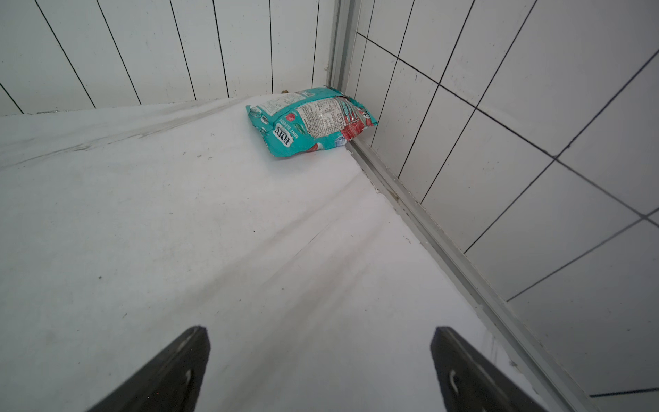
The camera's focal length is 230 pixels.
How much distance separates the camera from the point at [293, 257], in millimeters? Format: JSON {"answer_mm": 207}
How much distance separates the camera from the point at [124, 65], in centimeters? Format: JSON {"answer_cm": 31.5}
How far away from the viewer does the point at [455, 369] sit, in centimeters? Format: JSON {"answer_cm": 8.2}
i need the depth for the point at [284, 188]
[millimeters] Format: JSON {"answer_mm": 264}
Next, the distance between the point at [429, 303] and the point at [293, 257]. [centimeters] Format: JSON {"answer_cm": 12.0}
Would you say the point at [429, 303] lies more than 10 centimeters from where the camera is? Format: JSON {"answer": true}
